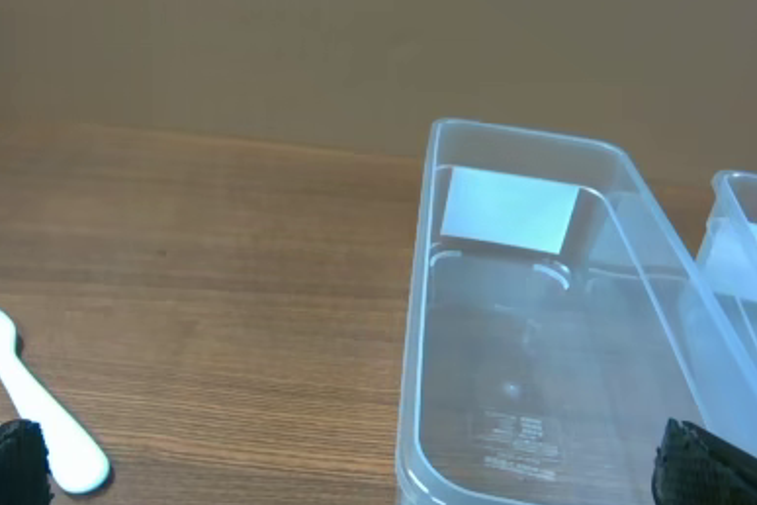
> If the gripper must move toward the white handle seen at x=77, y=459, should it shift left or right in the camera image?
left
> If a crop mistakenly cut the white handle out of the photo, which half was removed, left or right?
left
